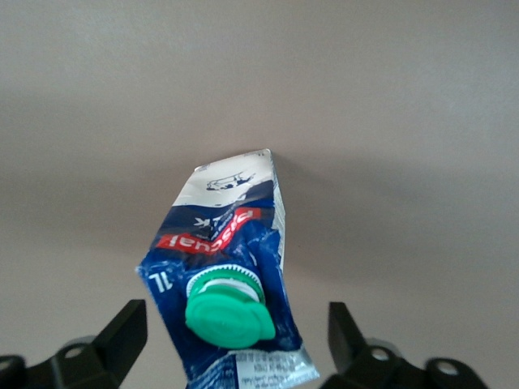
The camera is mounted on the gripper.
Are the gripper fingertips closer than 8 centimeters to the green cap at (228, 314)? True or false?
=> True
